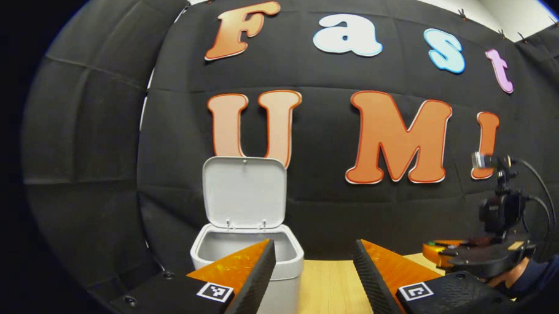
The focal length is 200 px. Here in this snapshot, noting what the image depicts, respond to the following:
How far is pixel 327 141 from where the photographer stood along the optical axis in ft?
1.91

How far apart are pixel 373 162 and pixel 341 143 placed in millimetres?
122

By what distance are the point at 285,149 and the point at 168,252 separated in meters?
0.73

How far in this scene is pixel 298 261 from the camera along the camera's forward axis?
31.8cm

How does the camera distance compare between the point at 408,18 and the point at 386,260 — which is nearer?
the point at 386,260

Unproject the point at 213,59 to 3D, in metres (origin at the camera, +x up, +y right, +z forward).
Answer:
(0.435, -0.285, 0.675)

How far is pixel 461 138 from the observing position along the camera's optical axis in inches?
18.94

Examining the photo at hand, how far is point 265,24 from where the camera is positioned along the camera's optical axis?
24.78 inches

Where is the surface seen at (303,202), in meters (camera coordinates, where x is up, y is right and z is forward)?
(-0.169, 0.074, 0.628)

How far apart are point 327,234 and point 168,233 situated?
65.2 centimetres

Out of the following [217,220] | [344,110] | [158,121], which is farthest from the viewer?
[158,121]

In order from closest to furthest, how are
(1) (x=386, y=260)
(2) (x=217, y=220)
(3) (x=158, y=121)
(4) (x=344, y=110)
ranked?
(1) (x=386, y=260) → (2) (x=217, y=220) → (4) (x=344, y=110) → (3) (x=158, y=121)

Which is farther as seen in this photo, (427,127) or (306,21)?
(306,21)

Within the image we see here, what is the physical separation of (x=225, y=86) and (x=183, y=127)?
235 mm

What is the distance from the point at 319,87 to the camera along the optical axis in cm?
57.7

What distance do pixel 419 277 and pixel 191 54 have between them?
97.2 centimetres

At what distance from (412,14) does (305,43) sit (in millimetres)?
527

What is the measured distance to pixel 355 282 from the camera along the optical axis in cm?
54.2

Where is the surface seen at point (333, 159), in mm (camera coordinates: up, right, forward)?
(-8, 165, 584)

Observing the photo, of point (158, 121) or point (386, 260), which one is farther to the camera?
point (158, 121)

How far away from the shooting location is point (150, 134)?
657mm

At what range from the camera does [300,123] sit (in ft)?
1.94

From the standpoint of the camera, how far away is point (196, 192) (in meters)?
0.69
